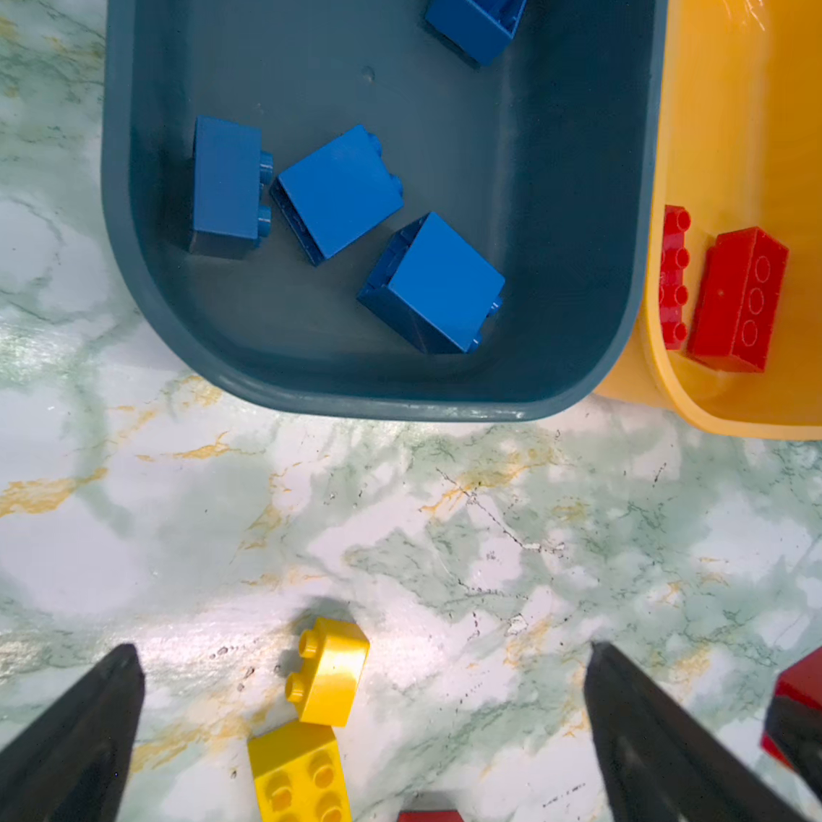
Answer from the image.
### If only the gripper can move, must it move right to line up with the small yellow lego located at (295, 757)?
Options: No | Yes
No

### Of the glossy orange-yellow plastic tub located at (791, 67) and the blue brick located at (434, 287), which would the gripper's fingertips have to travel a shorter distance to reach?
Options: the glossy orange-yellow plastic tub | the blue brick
the blue brick

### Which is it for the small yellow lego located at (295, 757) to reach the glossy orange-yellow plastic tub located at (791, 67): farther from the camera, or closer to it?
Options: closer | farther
farther

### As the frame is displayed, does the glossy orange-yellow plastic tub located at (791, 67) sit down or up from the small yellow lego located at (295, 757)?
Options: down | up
up

